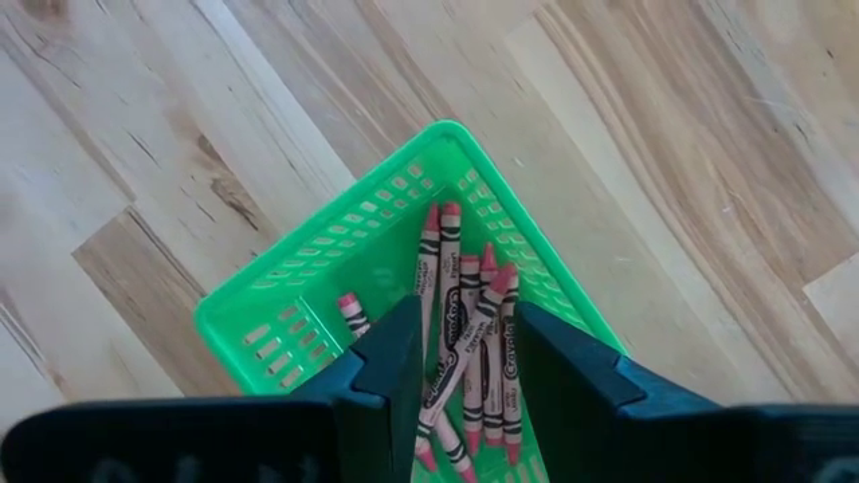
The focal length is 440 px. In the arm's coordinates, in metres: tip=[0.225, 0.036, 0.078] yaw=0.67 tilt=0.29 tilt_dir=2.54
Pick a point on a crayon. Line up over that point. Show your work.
Crayon: pixel (470, 262)
Going straight down, the gripper lands at: (479, 270)
Offset right in the picture ≈ -0.004 m
Offset up in the picture ≈ 0.003 m
Picture right, in the arm's axes = (cos(yaw), sin(yaw)) = (cos(0.67), sin(0.67)) = (0.784, 0.621)
Picture up, in the arm's axes = (-sin(yaw), cos(yaw)) = (-0.621, 0.784)
Move = offset right × picture right + offset up × picture up = -0.004 × (0.784, 0.621) + 0.003 × (-0.621, 0.784) = (-0.005, 0.000) m
Target = tip + move = (0.225, 0.036) + (-0.005, 0.000) = (0.220, 0.036) m
Distance to move = √((-0.005)² + 0.000²) = 0.005 m
Lined up before the move (within 0.02 m)? 0.005 < 0.02, so yes
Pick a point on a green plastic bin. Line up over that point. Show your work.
Green plastic bin: pixel (273, 328)
Going straight down, the gripper lands at: (479, 270)
Offset right in the picture ≈ -0.082 m
Offset up in the picture ≈ -0.022 m
Picture right, in the arm's axes = (cos(yaw), sin(yaw)) = (cos(0.67), sin(0.67)) = (0.784, 0.621)
Picture up, in the arm's axes = (-sin(yaw), cos(yaw)) = (-0.621, 0.784)
Move = offset right × picture right + offset up × picture up = -0.082 × (0.784, 0.621) + (-0.022) × (-0.621, 0.784) = (-0.051, -0.068) m
Target = tip + move = (0.225, 0.036) + (-0.051, -0.068) = (0.174, -0.032) m
Distance to move = √((-0.051)² + (-0.068)²) = 0.085 m
Lined up before the move (within 0.02 m)? 0.085 ≥ 0.02, so no
